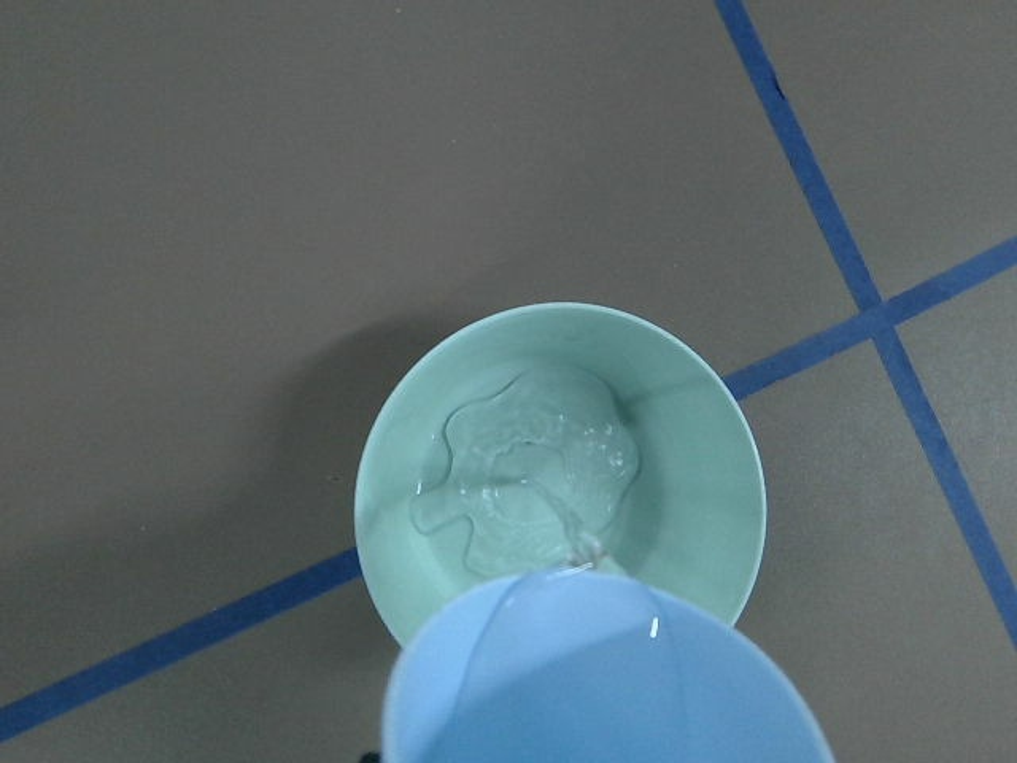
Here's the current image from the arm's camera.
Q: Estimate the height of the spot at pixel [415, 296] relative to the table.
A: 0.0 centimeters
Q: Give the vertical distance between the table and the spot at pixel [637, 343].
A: 3.7 centimeters
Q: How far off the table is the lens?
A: 25.5 centimeters
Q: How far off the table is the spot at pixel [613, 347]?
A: 3.1 centimeters
